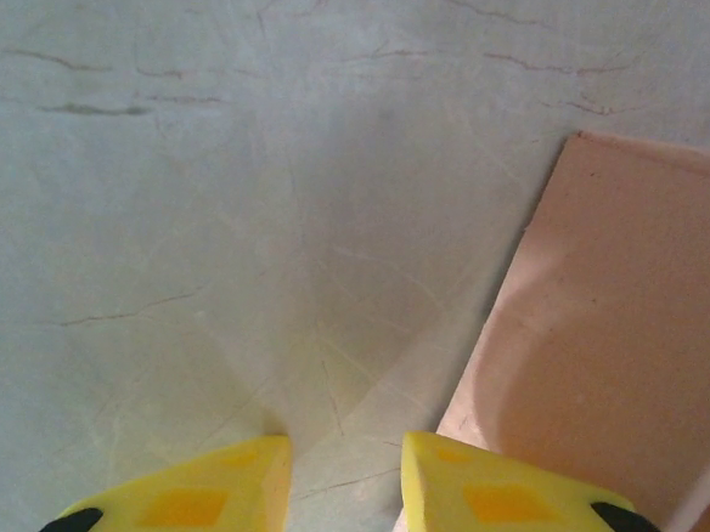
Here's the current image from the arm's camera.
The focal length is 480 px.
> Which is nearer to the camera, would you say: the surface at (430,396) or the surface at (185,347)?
The surface at (185,347)
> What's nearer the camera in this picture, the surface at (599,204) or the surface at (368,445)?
The surface at (599,204)
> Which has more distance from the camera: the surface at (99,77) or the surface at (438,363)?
The surface at (438,363)
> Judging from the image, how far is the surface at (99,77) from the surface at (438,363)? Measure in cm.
7.6 cm
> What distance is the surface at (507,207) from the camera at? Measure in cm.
8.3 cm
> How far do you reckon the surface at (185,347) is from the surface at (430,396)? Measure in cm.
5.4 cm
